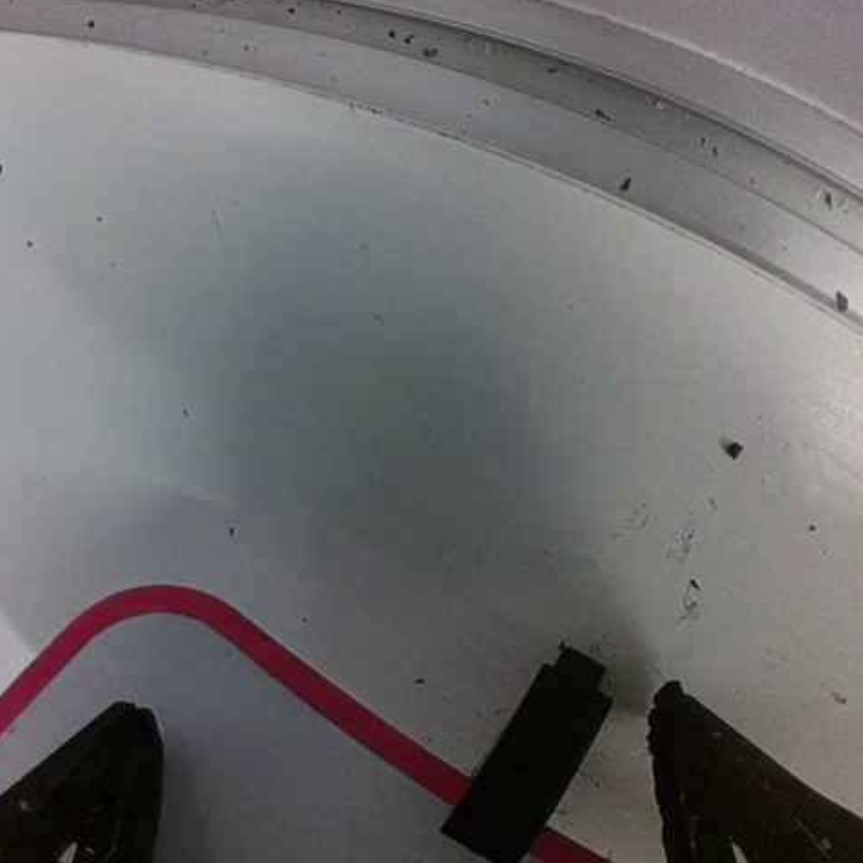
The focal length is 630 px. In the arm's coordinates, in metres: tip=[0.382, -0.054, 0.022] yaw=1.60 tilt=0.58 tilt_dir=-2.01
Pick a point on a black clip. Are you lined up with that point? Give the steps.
Black clip: at (532, 755)
Going straight down, the gripper lands at: (479, 664)
Gap right in the picture ≈ 0.016 m
Gap up in the picture ≈ -0.011 m
Picture right, in the arm's axes = (cos(yaw), sin(yaw)) = (cos(1.60), sin(1.60)) = (-0.029, 1.000)
Picture up, in the arm's axes = (-sin(yaw), cos(yaw)) = (-1.000, -0.029)
Move = gap right · picture right + gap up · picture up = 0.016 · (-0.029, 1.000) + (-0.011) · (-1.000, -0.029) = (0.011, 0.016) m
Target = tip + move = (0.382, -0.054) + (0.011, 0.016) = (0.393, -0.038) m
Length of the move = √(0.011² + 0.016²) = 0.019 m
Lined up (within 0.02 m)? 0.019 < 0.02, so yes
